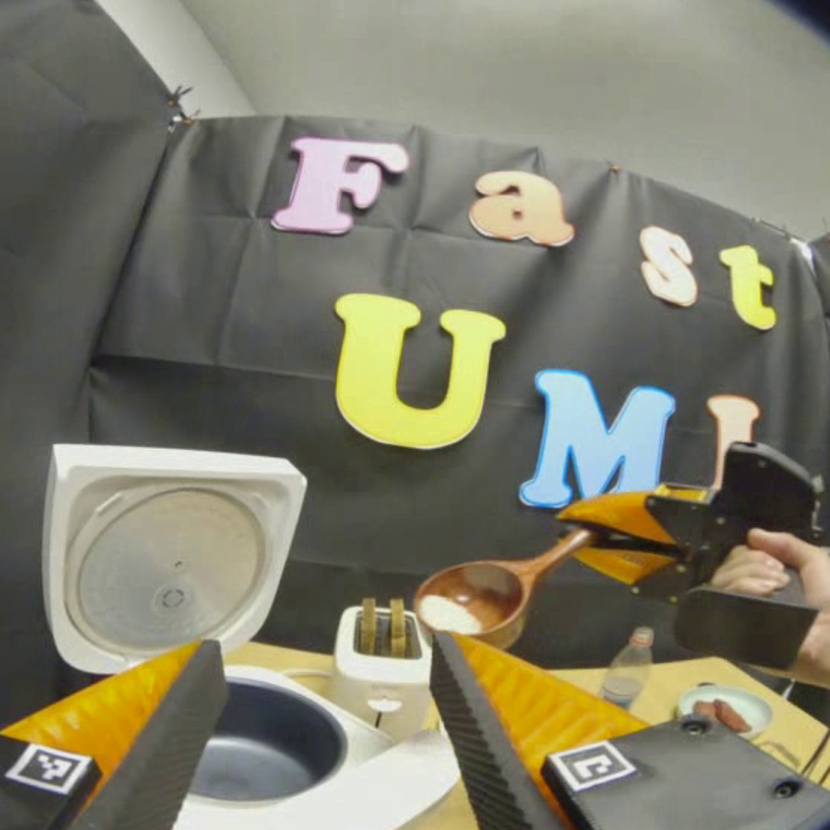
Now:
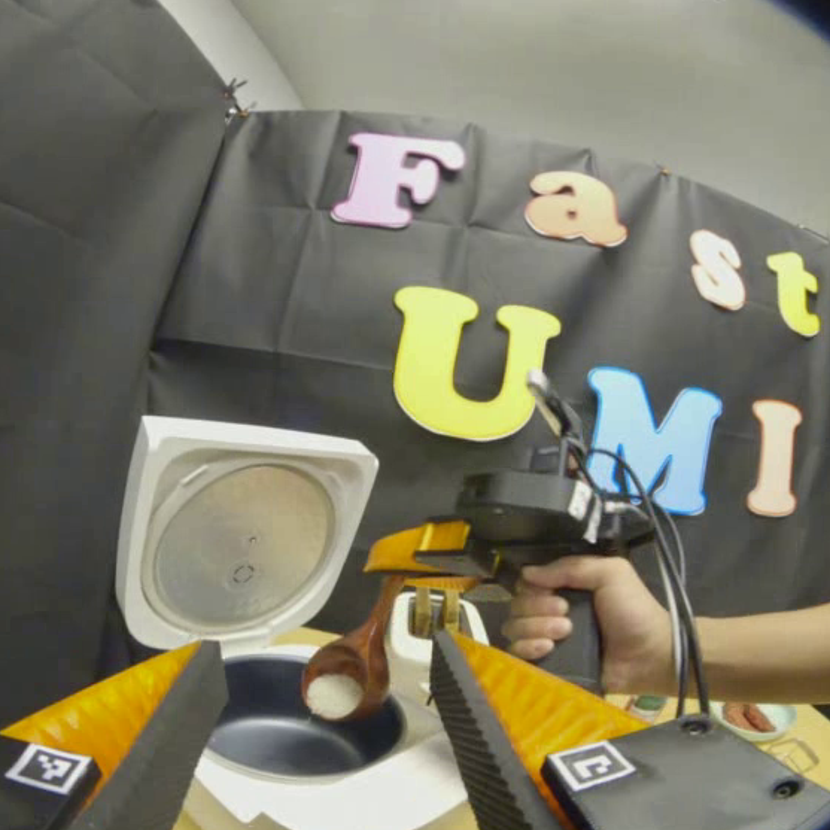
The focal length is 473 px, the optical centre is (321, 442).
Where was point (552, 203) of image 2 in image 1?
[497, 203]
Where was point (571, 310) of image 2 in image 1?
[517, 312]
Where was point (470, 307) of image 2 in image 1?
[412, 313]
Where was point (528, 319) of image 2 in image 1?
[472, 323]
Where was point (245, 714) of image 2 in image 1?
hidden
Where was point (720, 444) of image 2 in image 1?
[674, 442]
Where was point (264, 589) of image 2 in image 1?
[197, 612]
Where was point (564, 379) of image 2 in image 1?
[510, 382]
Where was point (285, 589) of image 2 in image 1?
[219, 611]
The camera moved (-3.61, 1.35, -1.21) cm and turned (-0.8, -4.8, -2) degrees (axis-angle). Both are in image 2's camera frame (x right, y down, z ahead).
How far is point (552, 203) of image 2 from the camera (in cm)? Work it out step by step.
Same point in image 1: (497, 203)
Lens distortion: too large to triangulate
Depth by eye ≈ 91.9 cm
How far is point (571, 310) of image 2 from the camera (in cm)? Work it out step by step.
Same point in image 1: (517, 312)
Lens distortion: too large to triangulate
Depth by eye ≈ 91.0 cm
